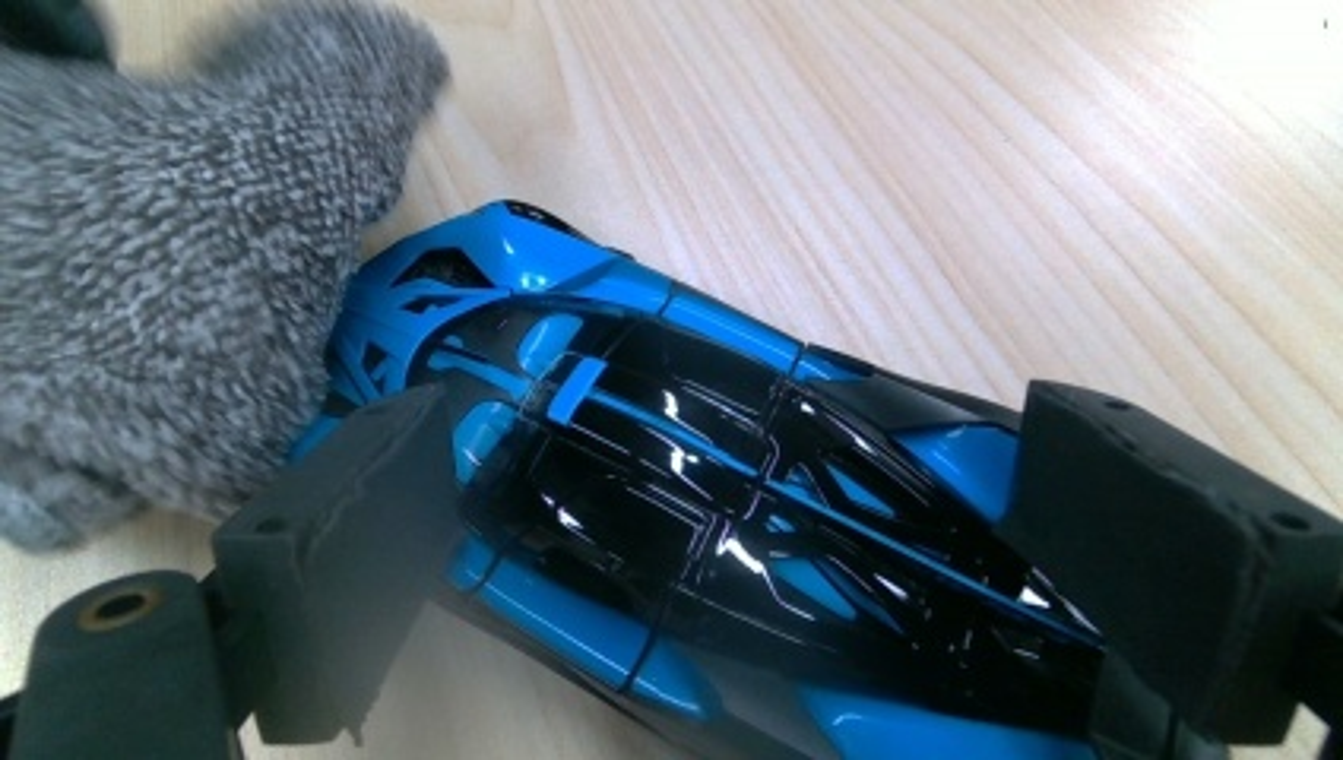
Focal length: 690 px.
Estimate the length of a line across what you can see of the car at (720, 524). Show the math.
Actual size ~ 5.9 cm
Edges: (638, 718), (798, 342)
Size in the image = sqrt((798 - 638)**2 + (718 - 342)**2) = 409 px
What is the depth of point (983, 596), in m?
0.082
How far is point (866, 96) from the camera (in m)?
0.177
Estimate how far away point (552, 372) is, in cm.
10.0
